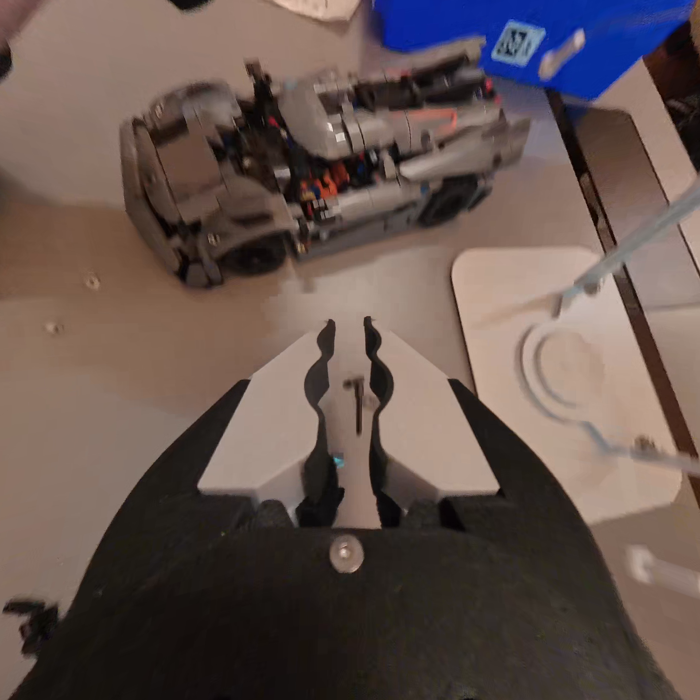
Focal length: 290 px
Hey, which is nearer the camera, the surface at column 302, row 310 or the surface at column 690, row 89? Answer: I'd say the surface at column 302, row 310.
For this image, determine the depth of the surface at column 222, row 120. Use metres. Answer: I'd say 0.192 metres.
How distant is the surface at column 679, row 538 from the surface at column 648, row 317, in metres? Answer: About 0.189 metres apart.
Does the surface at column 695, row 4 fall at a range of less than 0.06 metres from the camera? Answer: No
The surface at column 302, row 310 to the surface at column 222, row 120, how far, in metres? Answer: Around 0.133 metres, point to point.
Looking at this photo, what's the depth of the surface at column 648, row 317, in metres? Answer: 0.283 metres, roughly.
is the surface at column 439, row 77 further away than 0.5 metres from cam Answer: No
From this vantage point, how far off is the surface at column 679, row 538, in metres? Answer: Looks like 0.231 metres.
